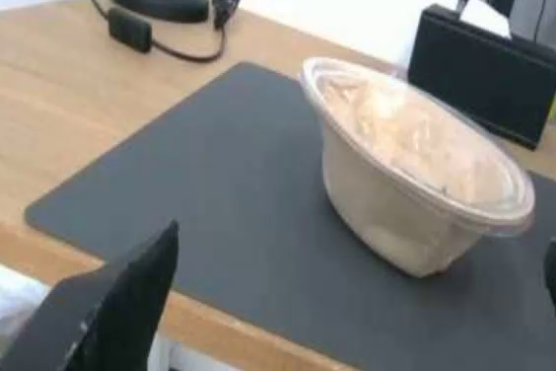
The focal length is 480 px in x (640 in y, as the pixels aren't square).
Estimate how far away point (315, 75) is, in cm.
38.7
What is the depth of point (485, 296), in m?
0.34
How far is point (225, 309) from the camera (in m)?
0.26
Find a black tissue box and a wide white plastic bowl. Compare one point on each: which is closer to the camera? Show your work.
Black tissue box: pixel (499, 80), depth ≈ 65.0 cm
Wide white plastic bowl: pixel (393, 201), depth ≈ 30.1 cm
Depths: 30.1 < 65.0
Closer: wide white plastic bowl
